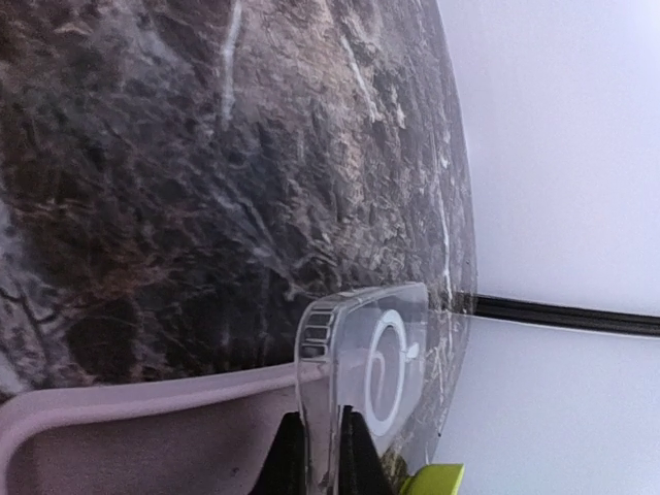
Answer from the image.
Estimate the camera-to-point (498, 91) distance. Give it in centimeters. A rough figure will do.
32 centimeters.

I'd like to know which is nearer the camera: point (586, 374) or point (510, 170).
Point (510, 170).

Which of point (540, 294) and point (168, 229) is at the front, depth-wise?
Point (168, 229).

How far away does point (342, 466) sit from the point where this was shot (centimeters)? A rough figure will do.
7 centimeters.

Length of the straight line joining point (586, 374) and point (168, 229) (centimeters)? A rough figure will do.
68 centimeters.

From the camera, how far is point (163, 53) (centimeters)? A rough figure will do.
6 centimeters.

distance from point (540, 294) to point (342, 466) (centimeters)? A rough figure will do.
61 centimeters.

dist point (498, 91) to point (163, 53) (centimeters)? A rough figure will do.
36 centimeters.

